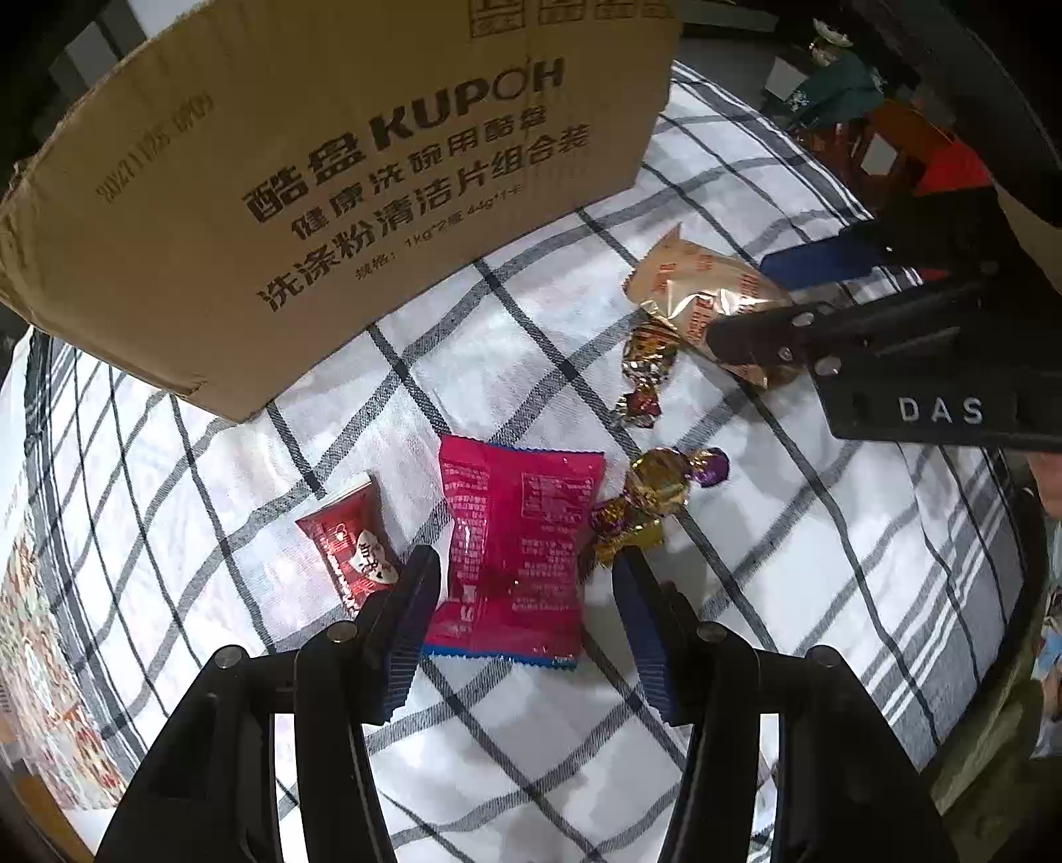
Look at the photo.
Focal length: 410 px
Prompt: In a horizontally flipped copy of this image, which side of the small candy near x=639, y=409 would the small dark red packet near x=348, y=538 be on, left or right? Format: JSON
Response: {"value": "right"}

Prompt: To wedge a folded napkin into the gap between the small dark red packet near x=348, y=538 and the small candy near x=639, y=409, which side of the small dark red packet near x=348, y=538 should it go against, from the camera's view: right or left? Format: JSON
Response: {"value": "right"}

